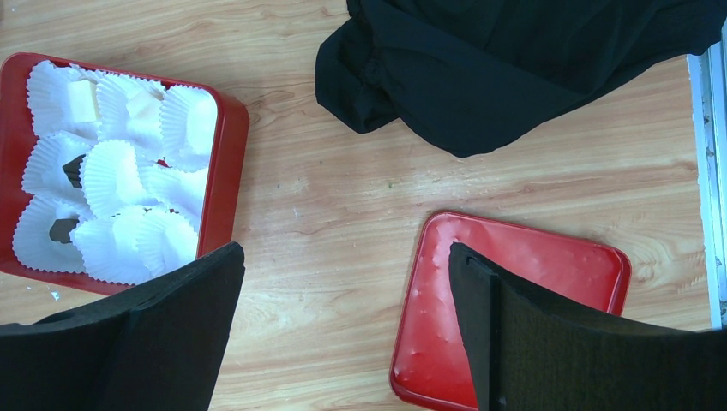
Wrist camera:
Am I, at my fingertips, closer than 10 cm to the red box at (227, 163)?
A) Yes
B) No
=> B) No
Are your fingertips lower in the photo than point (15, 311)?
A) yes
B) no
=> B) no
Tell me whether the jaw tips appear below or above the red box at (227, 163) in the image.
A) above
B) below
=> B) below
